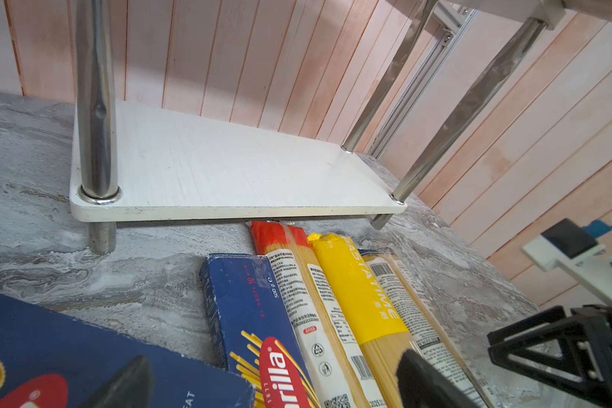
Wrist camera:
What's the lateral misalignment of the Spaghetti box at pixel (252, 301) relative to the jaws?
Estimate: 0.017 meters left.
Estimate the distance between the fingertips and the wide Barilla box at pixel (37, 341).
About 0.125 meters straight-line.
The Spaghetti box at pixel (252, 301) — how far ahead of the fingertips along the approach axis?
Around 0.114 meters forward.
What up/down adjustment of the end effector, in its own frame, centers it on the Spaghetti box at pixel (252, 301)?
It's 0.076 meters down.
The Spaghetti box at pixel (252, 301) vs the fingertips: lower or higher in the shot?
The Spaghetti box at pixel (252, 301) is higher in the shot.
